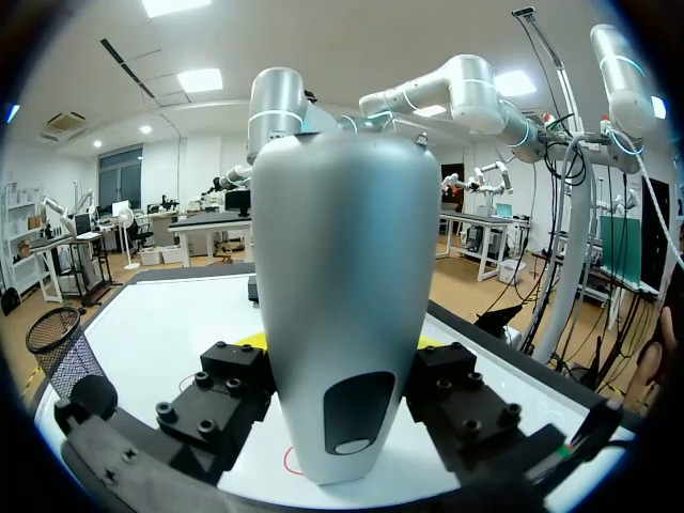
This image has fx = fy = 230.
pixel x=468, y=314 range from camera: 5.6 ft
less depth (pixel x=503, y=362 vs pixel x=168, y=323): pixel x=503, y=362
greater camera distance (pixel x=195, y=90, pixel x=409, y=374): pixel x=195, y=90
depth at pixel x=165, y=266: 8.6 ft
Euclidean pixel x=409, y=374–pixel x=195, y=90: 12.0 ft
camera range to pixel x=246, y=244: 5.2 ft
